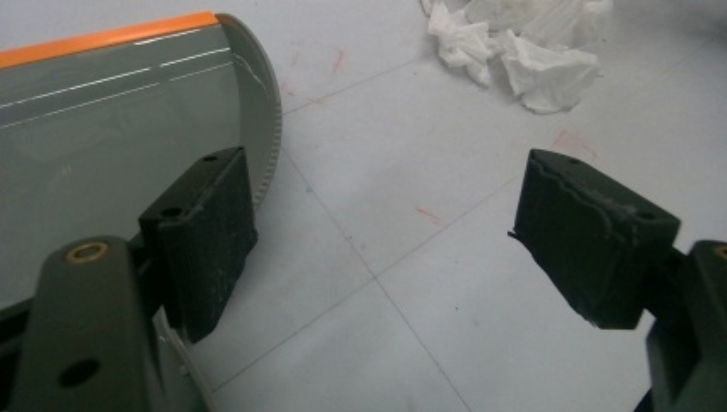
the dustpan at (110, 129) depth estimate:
0.160 metres.
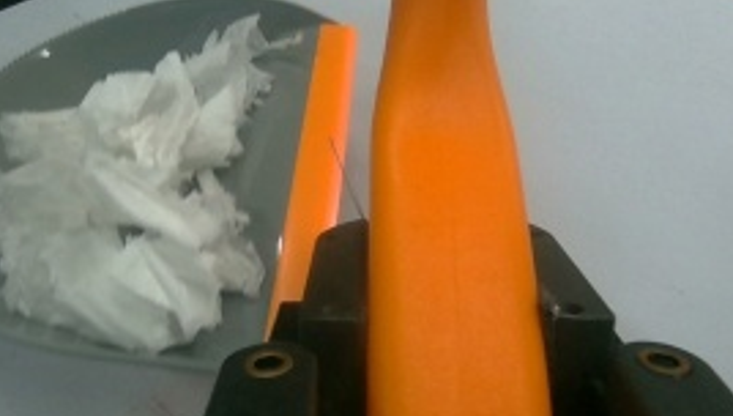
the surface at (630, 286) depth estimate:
0.237 metres.
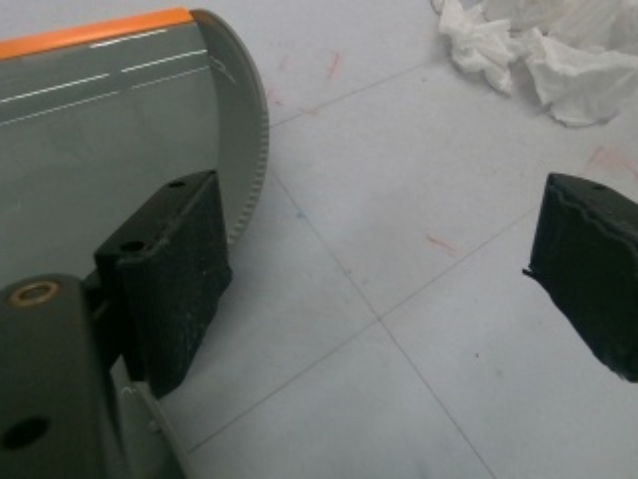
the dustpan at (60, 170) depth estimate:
0.161 metres.
